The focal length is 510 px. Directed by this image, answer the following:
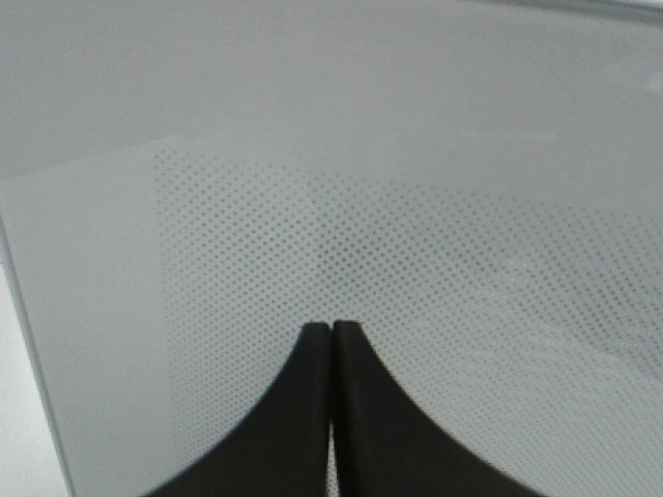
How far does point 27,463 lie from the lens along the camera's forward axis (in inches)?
10.53

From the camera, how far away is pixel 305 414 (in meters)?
0.079

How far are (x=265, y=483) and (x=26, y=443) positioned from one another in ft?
0.918

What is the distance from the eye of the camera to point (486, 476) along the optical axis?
63 mm

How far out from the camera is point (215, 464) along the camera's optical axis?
0.066 m

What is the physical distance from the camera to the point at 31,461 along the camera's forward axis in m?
0.269

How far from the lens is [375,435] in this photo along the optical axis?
0.073 m

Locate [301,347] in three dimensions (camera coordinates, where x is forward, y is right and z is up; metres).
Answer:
(0.102, -0.006, -0.024)

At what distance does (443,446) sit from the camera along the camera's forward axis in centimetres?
7.1

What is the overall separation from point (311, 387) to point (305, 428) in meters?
0.012

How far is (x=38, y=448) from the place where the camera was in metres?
0.275

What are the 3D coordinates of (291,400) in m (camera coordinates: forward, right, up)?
(0.083, -0.006, -0.028)

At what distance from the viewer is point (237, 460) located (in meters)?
0.066

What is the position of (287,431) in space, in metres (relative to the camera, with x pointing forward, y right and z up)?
(0.074, -0.006, -0.030)
